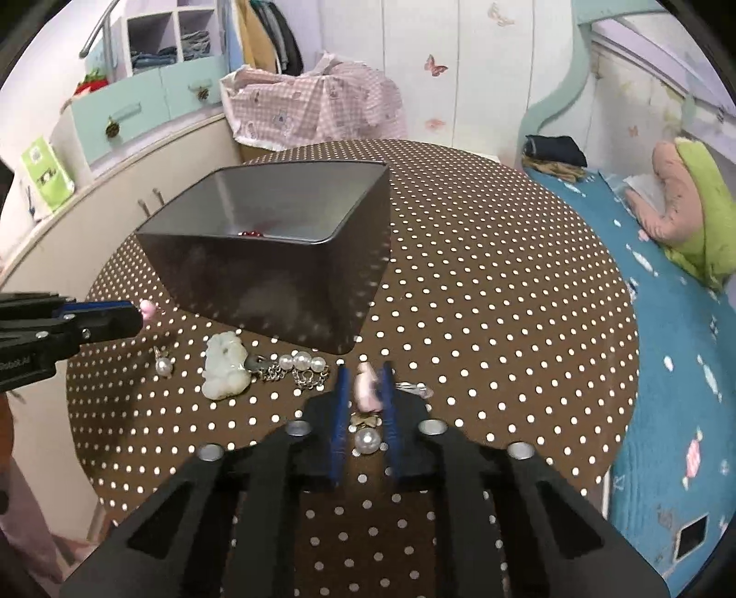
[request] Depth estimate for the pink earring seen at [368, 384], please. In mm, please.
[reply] 130 millimeters
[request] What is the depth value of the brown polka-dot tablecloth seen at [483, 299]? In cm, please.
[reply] 16.8 centimeters
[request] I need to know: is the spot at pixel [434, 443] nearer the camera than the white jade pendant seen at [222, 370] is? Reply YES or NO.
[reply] YES
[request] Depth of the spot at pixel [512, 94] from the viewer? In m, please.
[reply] 1.064 meters
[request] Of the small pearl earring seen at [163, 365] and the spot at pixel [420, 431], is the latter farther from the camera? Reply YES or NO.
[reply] NO
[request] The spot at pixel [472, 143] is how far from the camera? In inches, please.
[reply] 54.1 inches
